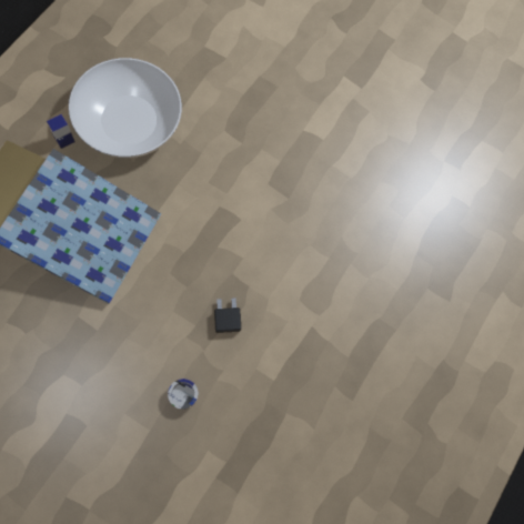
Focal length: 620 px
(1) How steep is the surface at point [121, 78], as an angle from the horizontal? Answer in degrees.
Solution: 40
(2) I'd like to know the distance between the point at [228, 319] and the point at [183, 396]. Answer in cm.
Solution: 13
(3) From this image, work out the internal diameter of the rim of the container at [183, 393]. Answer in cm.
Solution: 3
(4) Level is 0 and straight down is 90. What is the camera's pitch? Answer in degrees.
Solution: 73
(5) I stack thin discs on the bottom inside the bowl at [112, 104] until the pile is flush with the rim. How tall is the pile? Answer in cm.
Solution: 4
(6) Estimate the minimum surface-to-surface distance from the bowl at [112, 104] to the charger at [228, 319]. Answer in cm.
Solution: 25
